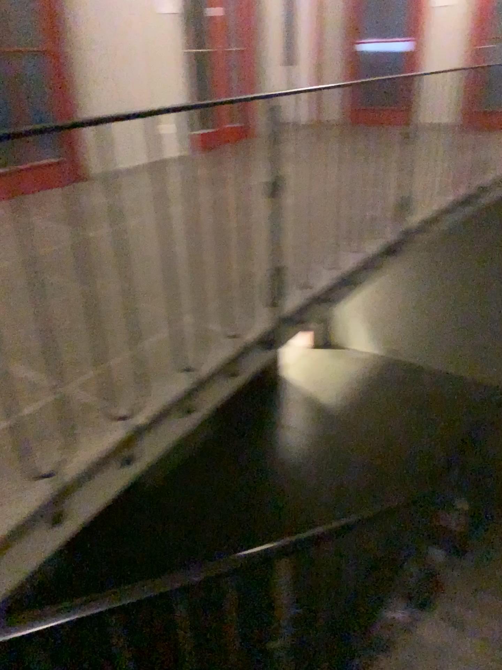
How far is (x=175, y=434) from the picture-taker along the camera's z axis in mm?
1705

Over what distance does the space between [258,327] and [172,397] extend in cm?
64

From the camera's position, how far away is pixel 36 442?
5.43 feet

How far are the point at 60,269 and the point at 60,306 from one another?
0.56 meters

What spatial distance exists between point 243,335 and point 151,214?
2.07 m

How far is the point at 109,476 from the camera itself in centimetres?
159

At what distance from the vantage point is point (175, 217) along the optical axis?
13.1 ft

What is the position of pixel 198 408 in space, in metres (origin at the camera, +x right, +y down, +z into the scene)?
(-0.17, 0.27, 1.83)

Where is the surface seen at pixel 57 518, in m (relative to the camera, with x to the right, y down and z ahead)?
(-0.56, 0.55, 1.60)

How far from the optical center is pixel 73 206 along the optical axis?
4473 millimetres

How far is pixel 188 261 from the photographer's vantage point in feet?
10.2

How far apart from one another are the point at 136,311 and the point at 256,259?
88 cm

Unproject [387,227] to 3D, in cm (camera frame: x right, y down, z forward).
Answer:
(91, -66, 368)

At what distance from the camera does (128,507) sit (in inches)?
66.5

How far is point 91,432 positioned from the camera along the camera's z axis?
5.90 ft

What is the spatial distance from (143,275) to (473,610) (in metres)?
2.67

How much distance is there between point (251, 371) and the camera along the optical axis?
6.65ft
